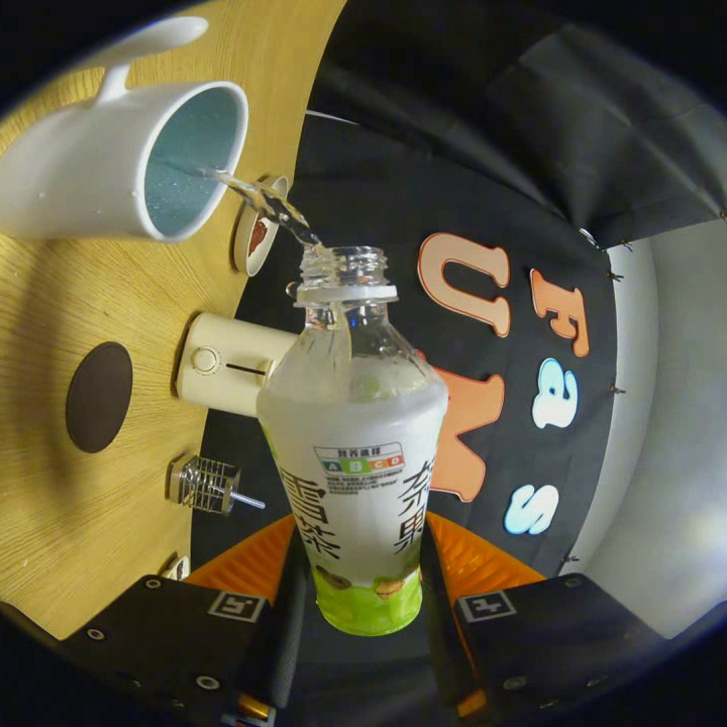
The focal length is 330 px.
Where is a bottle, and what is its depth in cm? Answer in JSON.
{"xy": [350, 407], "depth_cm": 8.0}
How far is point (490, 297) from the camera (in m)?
0.820
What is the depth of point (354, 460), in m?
0.083
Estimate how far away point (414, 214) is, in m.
0.779
